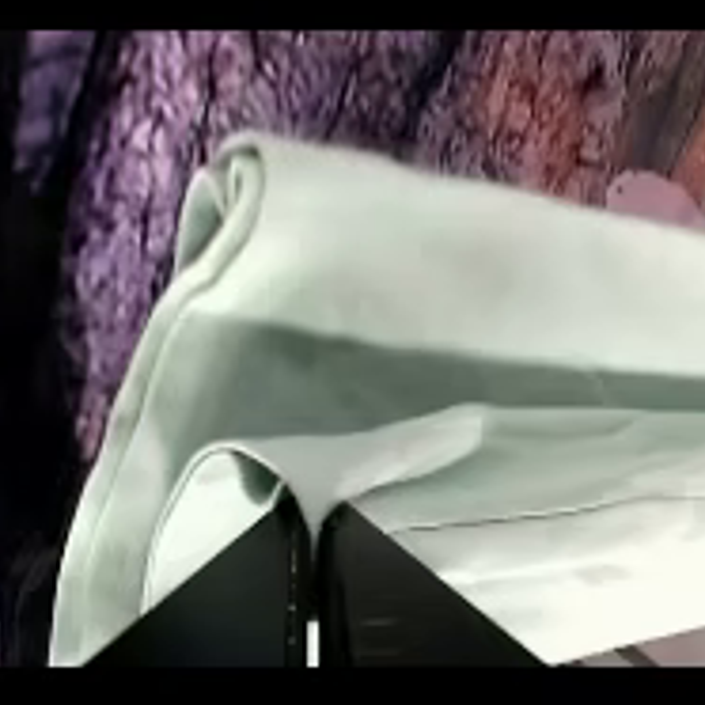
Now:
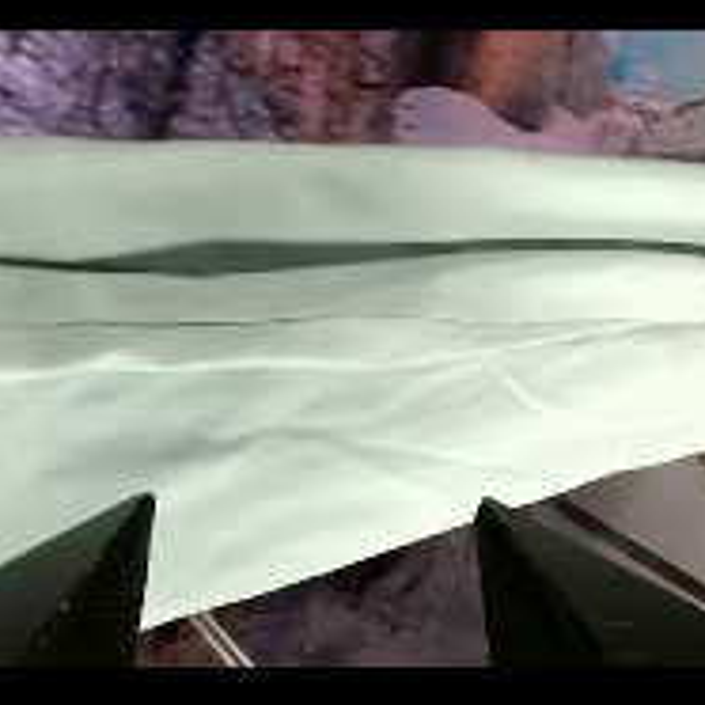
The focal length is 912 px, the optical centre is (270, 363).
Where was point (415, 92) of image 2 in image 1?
[629, 177]
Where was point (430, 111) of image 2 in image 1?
[640, 199]
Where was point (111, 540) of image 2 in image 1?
on the gripper
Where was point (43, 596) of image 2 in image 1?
on the gripper
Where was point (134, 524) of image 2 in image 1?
on the gripper
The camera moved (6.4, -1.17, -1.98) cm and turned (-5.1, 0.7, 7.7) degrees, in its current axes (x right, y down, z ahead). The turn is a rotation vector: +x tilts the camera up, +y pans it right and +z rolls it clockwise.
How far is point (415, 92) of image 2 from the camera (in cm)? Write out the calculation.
Match in image 1: (629, 177)
Lens distortion: small
With the camera's turn undone = (629, 177) rotated by (5.1, -0.7, -7.7) degrees = (591, 45)
Shift in x = 591 - 415 = 176 px
Pixels from centre = 591 - 270 = 321 px
Depth = (focal length · move right - pixels from centre · move ahead) / shift = (912 · 6.4 - 321 · (-1.98)) / 176 = (5836.8 - (-635.58)) / 176 = 6472.38 / 176 = 36.8 cm
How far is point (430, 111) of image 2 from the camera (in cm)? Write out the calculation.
Match in image 1: (640, 199)
Lens distortion: small
With the camera's turn undone = (640, 199) rotated by (5.1, -0.7, -7.7) degrees = (604, 66)
Shift in x = 604 - 430 = 174 px
Pixels from centre = 604 - 270 = 334 px
Depth = (focal length · move right - pixels from centre · move ahead) / shift = (912 · 6.4 - 334 · (-1.98)) / 174 = (5836.8 - (-661.32)) / 174 = 6498.12 / 174 = 37.3 cm
